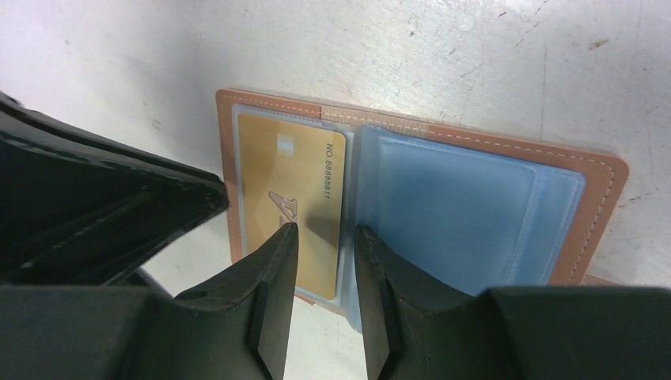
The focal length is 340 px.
[request] Along the direction of approach, how far does the gold card seen at (292,153) lie ahead of the tips? Report lengths in millimeters.
[reply] Around 25 millimetres
[request] Are the gripper and the gold card seen at (292,153) aligned to within 12 millimetres? True or false?
[reply] False
